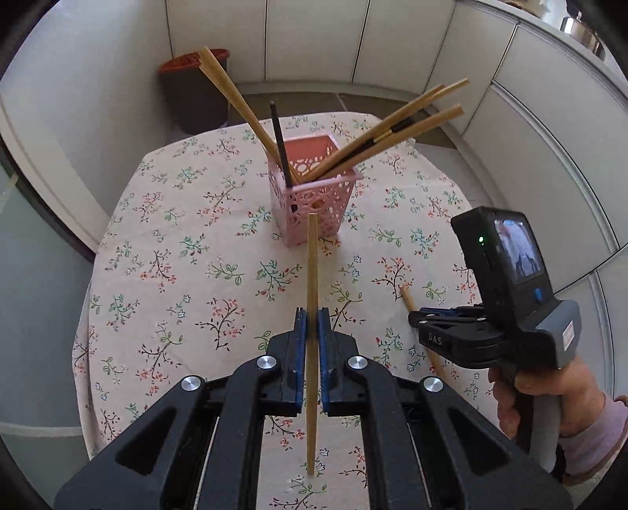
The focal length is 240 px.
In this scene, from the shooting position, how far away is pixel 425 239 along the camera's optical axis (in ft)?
1.010

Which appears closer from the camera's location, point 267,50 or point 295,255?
point 295,255

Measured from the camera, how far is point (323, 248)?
0.286 metres

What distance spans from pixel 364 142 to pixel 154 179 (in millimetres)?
326

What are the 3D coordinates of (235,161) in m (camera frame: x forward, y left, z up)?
(0.336, 0.120, 0.146)

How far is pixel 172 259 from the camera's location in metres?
0.258

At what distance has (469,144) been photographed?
77.5 centimetres

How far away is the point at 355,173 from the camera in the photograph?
0.212 metres

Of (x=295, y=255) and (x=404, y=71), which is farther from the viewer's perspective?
(x=404, y=71)

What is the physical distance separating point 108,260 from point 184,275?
13.6 centimetres

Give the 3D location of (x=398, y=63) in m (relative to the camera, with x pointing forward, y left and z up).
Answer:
(0.814, -0.397, 0.904)

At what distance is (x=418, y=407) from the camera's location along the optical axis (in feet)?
0.204

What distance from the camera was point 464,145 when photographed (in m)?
0.835

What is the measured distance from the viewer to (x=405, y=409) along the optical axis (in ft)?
0.211

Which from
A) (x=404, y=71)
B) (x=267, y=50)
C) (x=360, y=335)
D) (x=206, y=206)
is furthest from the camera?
(x=404, y=71)

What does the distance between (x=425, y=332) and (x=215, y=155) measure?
37.0cm

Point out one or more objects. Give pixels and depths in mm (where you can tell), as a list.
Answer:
- wooden chopstick (312, 267): 129 mm
- metal bowl (585, 31)
- red lid (179, 63)
- pink perforated basket (314, 195): 217 mm

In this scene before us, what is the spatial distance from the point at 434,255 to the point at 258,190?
255 millimetres
